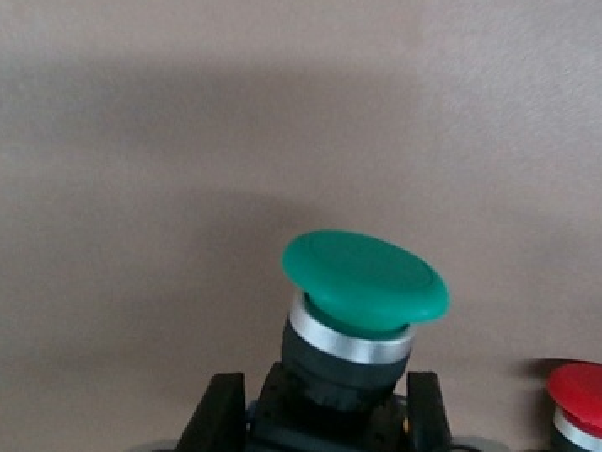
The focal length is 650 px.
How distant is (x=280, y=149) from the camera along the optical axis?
0.770 ft

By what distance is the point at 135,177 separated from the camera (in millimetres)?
244

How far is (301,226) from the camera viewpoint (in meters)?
0.24

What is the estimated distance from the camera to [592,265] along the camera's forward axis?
0.747 feet

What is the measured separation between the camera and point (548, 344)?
23.6cm

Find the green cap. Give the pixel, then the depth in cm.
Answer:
(363, 277), 14.9 cm

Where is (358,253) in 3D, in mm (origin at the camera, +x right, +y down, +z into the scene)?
(14, 7, 159)

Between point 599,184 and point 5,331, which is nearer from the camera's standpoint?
point 599,184

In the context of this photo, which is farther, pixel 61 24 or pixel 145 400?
pixel 145 400

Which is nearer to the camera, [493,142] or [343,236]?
[343,236]

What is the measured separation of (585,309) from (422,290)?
116 mm

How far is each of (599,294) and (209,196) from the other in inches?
5.74

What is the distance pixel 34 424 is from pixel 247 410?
0.14 meters

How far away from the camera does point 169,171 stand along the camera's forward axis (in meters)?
0.24

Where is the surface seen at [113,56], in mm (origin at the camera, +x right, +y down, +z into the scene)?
(-66, -61, 236)

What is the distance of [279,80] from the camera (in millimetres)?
230

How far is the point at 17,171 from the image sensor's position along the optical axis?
0.819 feet

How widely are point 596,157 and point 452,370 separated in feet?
0.31
